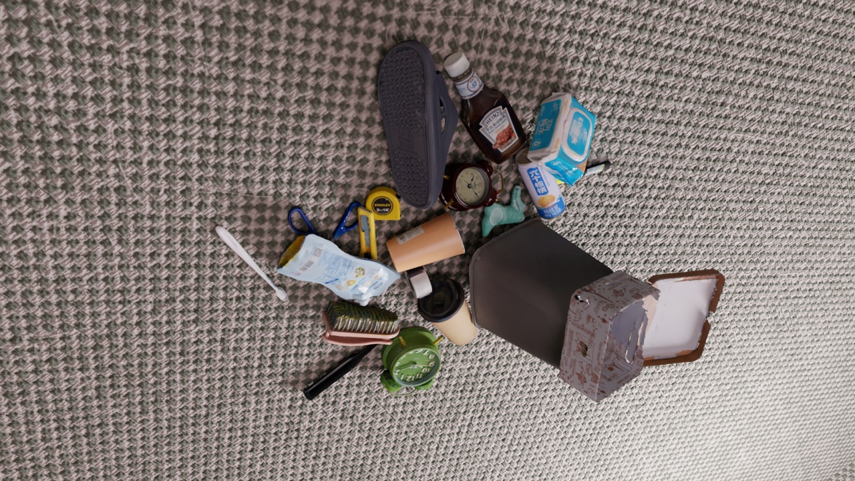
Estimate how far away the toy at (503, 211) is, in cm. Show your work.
Edges: (481, 222), (525, 204)
True size parallel to the image plane ~ 8.6 cm
Apparent size = sqrt((525 - 481)**2 + (222 - 204)**2) = 48 px
Focal length ~ 610 px
Distance from the camera = focal length * true size / apparent size = 610 * 8.6 / 48 = 109.3 cm
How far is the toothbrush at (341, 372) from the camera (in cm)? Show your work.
Edges: (305, 397), (374, 344)
True size parallel to the image plane ~ 16.7 cm
Apparent size = sqrt((374 - 305)**2 + (397 - 344)**2) = 87 px
Distance from the camera = focal length * true size / apparent size = 610 * 16.7 / 87 = 117.1 cm
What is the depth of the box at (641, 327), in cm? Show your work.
Edges: (560, 356), (723, 287)
True size parallel to the image plane ~ 28.5 cm
Apparent size = sqrt((723 - 560)**2 + (356 - 287)**2) = 177 px
Distance from the camera = focal length * true size / apparent size = 610 * 28.5 / 177 = 98.2 cm
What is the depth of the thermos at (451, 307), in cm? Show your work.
Edges: (419, 298), (471, 342)
True size parallel to the image plane ~ 12.9 cm
Apparent size = sqrt((471 - 419)**2 + (342 - 298)**2) = 68 px
Distance from the camera = focal length * true size / apparent size = 610 * 12.9 / 68 = 115.7 cm
